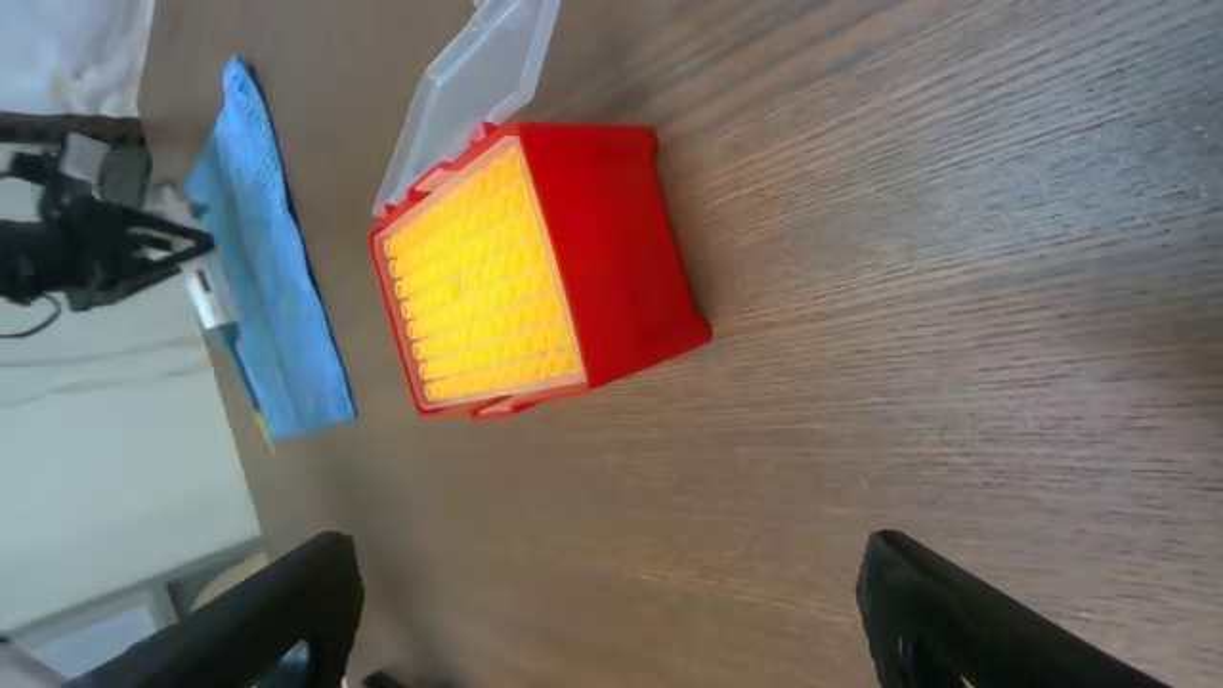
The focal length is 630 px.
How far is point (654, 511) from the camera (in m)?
0.270
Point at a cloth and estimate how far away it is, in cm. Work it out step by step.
Position in the image: (236, 182)
Edges: (218, 121), (310, 431)
Apparent span = sqrt((310 - 218)**2 + (431 - 121)**2) = 323 px
Physical span ~ 30.2 cm
Distance from the camera = focal length * physical span / apparent span = 630 * 30.2 / 323 = 58.9 cm
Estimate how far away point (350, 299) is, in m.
0.456
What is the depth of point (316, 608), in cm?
8.6
